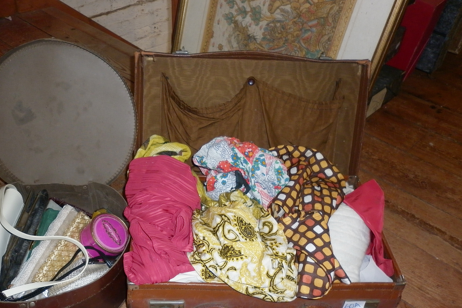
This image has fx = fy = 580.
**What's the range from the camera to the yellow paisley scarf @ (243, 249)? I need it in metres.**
~1.14 metres

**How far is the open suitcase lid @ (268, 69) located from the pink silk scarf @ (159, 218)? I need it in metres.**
~0.46 metres

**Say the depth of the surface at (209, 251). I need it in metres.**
~1.15 metres

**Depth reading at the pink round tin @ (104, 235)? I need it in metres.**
~1.22 metres

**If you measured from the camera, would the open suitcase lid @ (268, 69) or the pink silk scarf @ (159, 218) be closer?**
the pink silk scarf

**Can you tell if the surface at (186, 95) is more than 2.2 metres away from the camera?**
no

